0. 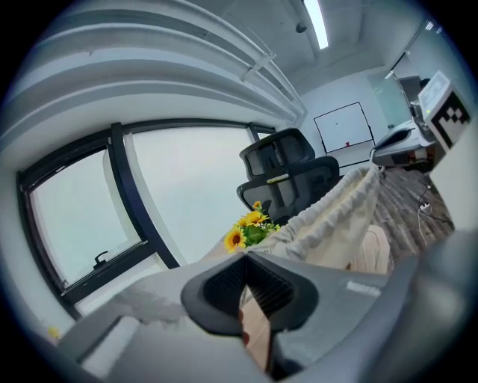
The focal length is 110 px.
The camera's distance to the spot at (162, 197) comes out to 75.4 cm.
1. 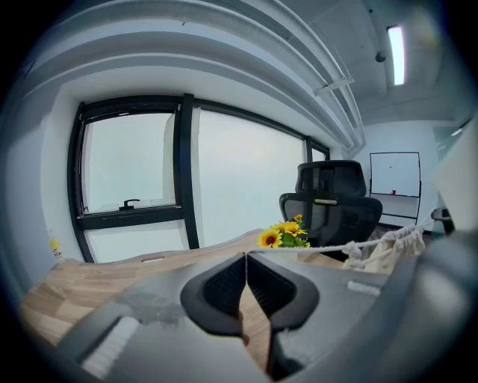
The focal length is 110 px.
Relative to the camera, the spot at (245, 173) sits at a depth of 106.4 cm.
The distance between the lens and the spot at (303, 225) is 58.2 cm.
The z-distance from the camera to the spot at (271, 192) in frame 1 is 126.5 cm.
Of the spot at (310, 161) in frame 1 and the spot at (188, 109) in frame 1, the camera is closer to the spot at (188, 109) in frame 1.
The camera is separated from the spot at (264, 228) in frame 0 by 40.0 cm.
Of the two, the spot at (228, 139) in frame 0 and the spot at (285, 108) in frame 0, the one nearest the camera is the spot at (228, 139) in frame 0.
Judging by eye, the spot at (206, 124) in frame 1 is 83.7 cm from the camera.
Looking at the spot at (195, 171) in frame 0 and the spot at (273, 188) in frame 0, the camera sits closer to the spot at (273, 188) in frame 0.
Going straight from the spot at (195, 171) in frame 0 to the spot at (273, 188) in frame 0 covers 74.8 cm.
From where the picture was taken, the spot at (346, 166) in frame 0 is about 213.3 cm away.
